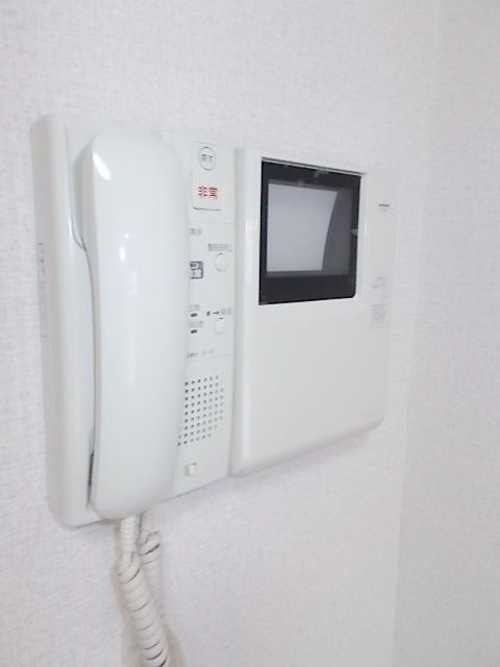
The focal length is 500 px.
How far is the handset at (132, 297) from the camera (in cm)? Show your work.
Edges: (124, 133), (124, 517)
True size ≈ 23.4 cm
Size in the image = 517 - 133 = 384 px
Depth = focal length · true size / size in the image = 500 · 23.4 / 384 = 30.5 cm
